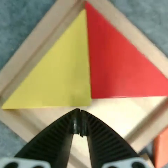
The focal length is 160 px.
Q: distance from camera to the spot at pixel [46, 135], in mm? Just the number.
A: 93
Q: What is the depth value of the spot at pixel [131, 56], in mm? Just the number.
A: 110
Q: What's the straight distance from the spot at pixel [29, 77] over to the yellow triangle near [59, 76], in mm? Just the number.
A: 21
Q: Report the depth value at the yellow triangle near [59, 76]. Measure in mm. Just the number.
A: 115
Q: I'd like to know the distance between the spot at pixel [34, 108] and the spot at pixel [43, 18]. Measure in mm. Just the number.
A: 69
